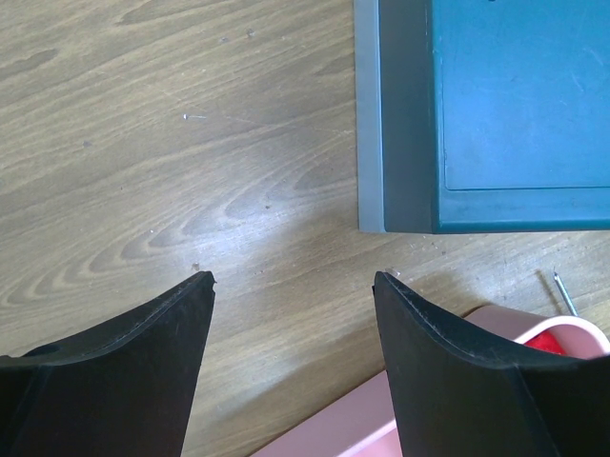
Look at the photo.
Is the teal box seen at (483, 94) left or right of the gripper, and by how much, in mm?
right 69 millimetres
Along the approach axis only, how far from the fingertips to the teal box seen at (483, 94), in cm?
roughly 4 centimetres
